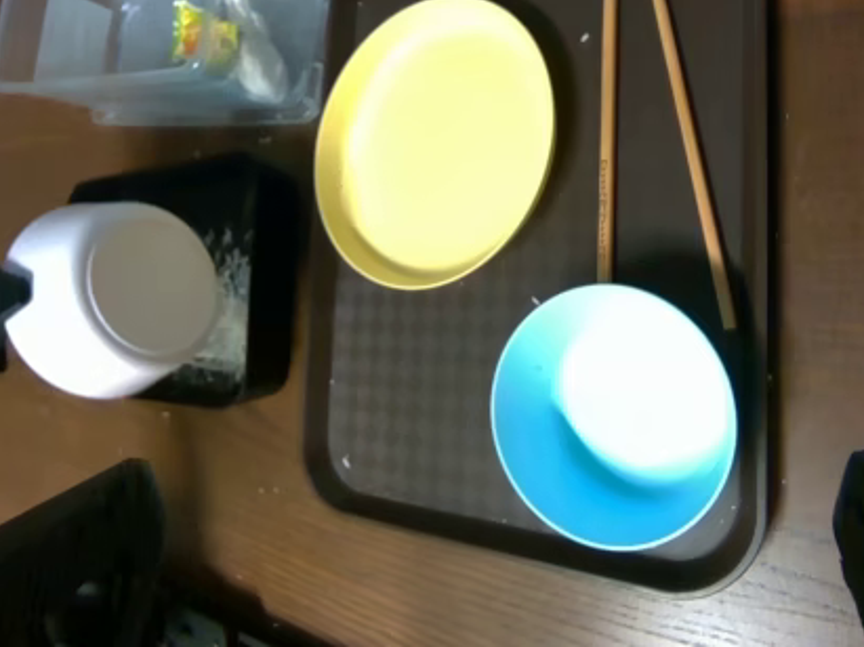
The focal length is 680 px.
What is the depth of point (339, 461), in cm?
45.8
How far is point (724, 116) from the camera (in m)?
0.342
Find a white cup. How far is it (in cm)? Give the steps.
Position in the image: (116, 320)
Endpoints: (112, 204), (112, 398)
Apparent size = 398 - 204 = 194 px
True size: about 10.7 cm
Depth = focal length * true size / apparent size = 680 * 10.7 / 194 = 37.5 cm
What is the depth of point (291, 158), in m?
0.516
